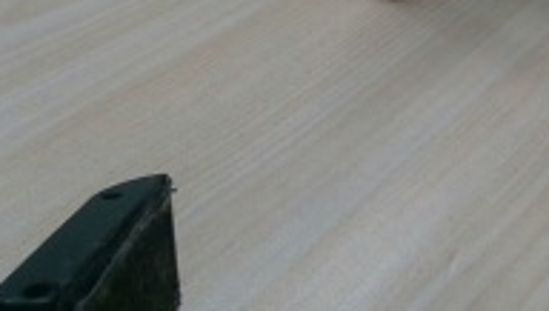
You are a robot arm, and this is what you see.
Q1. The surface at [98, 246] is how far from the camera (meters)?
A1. Roughly 0.077 metres from the viewpoint.

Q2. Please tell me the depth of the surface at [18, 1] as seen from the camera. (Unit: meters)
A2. 0.226 metres, roughly.

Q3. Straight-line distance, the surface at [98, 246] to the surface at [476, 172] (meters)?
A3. I'd say 0.128 metres.

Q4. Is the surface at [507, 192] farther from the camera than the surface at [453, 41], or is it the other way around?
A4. The farther one is the surface at [453, 41].

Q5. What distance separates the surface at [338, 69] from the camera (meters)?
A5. I'd estimate 0.206 metres.

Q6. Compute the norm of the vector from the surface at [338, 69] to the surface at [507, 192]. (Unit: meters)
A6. Just about 0.069 metres.

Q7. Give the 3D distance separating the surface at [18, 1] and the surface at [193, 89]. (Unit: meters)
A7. 0.076 metres

